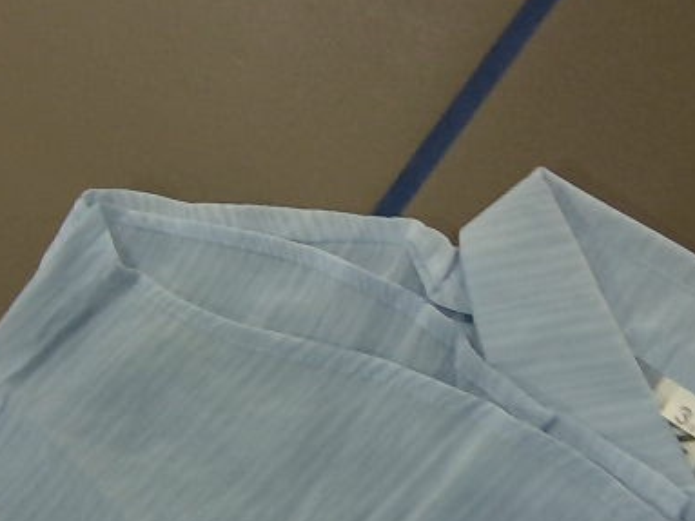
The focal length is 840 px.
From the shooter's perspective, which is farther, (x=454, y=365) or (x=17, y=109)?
(x=17, y=109)

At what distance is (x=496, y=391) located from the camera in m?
0.301

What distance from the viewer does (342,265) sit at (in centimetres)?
31.5

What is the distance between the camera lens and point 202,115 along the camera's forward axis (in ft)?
1.134

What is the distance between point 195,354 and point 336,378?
0.195 feet

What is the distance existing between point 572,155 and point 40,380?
0.765ft

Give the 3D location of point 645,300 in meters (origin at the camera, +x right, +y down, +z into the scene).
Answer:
(0.102, 0.014, 0.291)

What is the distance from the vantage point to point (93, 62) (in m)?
0.366

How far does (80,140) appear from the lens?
0.363 metres

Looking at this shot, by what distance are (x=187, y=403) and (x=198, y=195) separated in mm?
84

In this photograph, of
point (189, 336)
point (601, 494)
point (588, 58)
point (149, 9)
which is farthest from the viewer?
point (149, 9)

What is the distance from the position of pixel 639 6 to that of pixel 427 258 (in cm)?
11.8

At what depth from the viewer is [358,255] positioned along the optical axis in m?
0.314

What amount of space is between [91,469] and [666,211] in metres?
0.243

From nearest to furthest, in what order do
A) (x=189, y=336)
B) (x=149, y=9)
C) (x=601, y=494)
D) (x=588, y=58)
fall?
(x=601, y=494) < (x=588, y=58) < (x=189, y=336) < (x=149, y=9)

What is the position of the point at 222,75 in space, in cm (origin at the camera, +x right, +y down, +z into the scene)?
(-5.1, -7.5, 34.5)

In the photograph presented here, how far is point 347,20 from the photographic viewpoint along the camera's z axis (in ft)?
1.091

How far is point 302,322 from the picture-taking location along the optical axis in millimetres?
319

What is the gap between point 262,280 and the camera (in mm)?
325

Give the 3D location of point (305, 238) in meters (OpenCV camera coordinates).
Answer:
(-0.016, -0.008, 0.321)

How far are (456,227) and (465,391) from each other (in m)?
0.060

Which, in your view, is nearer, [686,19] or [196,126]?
[686,19]

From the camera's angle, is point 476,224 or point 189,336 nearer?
point 476,224
